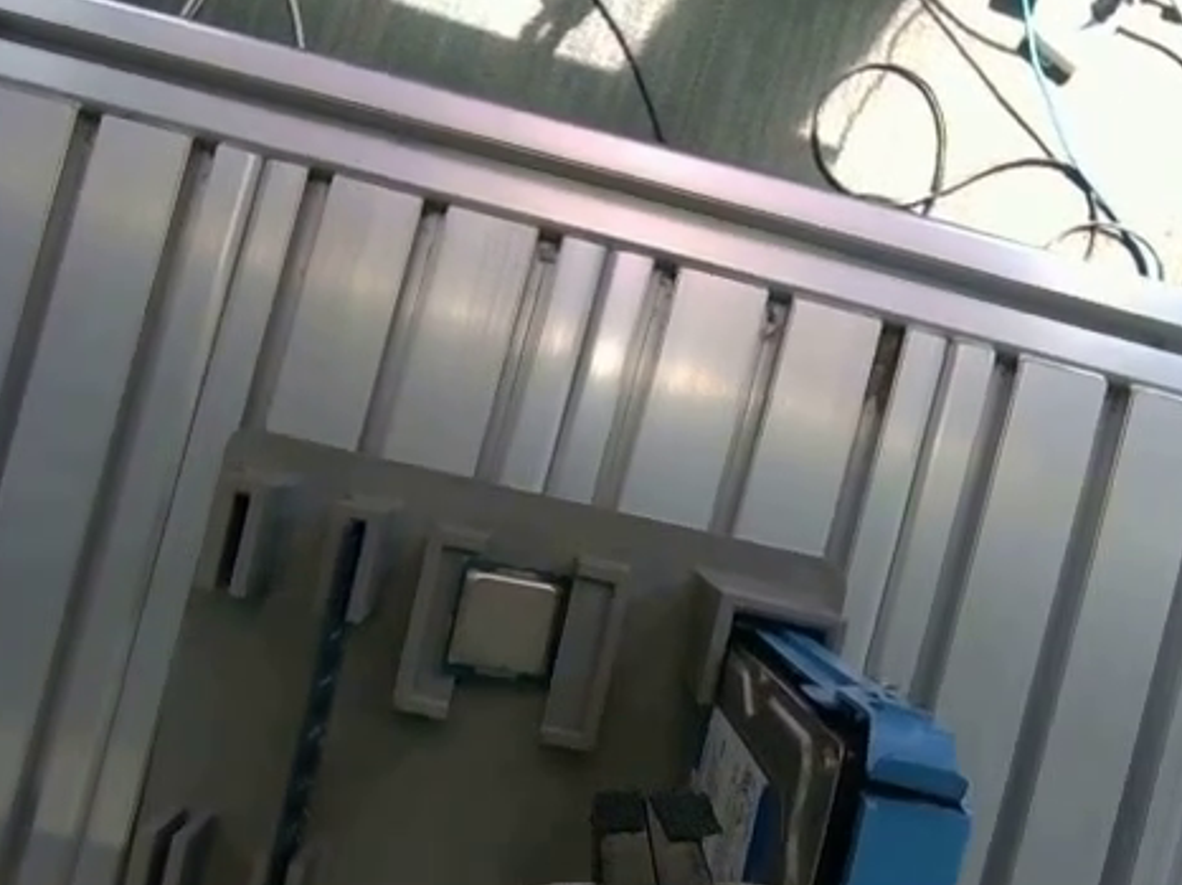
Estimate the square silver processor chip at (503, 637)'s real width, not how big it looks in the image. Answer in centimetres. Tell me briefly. Edge to edge, the square silver processor chip at (503, 637) spans 3.2 cm.
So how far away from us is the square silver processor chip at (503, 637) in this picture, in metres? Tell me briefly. The square silver processor chip at (503, 637) lies at roughly 0.317 m from the camera.
